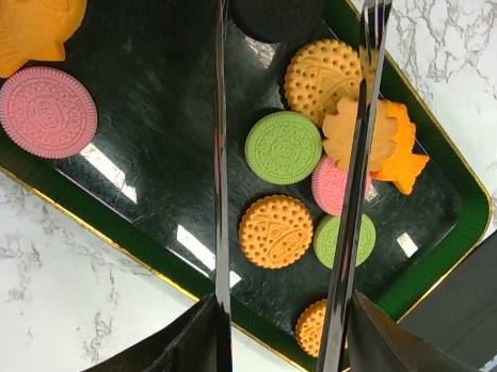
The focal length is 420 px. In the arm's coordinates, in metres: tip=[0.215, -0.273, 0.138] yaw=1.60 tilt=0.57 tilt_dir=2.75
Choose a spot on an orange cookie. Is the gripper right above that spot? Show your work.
Orange cookie: pixel (276, 226)
Spot straight below the gripper: (233, 208)
Gap right in the image ≈ 0.026 m
Gap up in the image ≈ -0.011 m
Image right, in the arm's axes = (cos(yaw), sin(yaw)) = (cos(1.60), sin(1.60)) = (-0.029, 1.000)
Image up, in the arm's axes = (-sin(yaw), cos(yaw)) = (-1.000, -0.029)
Move = gap right × image right + gap up × image up = 0.026 × (-0.029, 1.000) + (-0.011) × (-1.000, -0.029) = (0.010, 0.026) m
New position = tip + move = (0.215, -0.273) + (0.010, 0.026) = (0.225, -0.247) m
Distance to move = √(0.010² + 0.026²) = 0.028 m
Lined up (within 0.02 m)? 0.028 ≥ 0.02, so no
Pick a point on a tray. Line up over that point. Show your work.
Tray: pixel (139, 188)
Spot straight below the gripper: (233, 208)
Gap right in the image ≈ -0.055 m
Gap up in the image ≈ 0.017 m
Image right, in the arm's axes = (cos(yaw), sin(yaw)) = (cos(1.60), sin(1.60)) = (-0.029, 1.000)
Image up, in the arm's axes = (-sin(yaw), cos(yaw)) = (-1.000, -0.029)
Move = gap right × image right + gap up × image up = -0.055 × (-0.029, 1.000) + 0.017 × (-1.000, -0.029) = (-0.015, -0.055) m
New position = tip + move = (0.215, -0.273) + (-0.015, -0.055) = (0.200, -0.328) m
Distance to move = √((-0.015)² + (-0.055)²) = 0.057 m
Lined up to begin with (within 0.02 m)? 0.057 ≥ 0.02, so no
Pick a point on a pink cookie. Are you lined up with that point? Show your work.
Pink cookie: pixel (47, 109)
Spot straight below the gripper: (233, 208)
Gap right in the image ≈ -0.092 m
Gap up in the image ≈ 0.062 m
Image right, in the arm's axes = (cos(yaw), sin(yaw)) = (cos(1.60), sin(1.60)) = (-0.029, 1.000)
Image up, in the arm's axes = (-sin(yaw), cos(yaw)) = (-1.000, -0.029)
Move = gap right × image right + gap up × image up = -0.092 × (-0.029, 1.000) + 0.062 × (-1.000, -0.029) = (-0.059, -0.094) m
New position = tip + move = (0.215, -0.273) + (-0.059, -0.094) = (0.156, -0.367) m
Distance to move = √((-0.059)² + (-0.094)²) = 0.111 m
Lined up (within 0.02 m)? 0.111 ≥ 0.02, so no
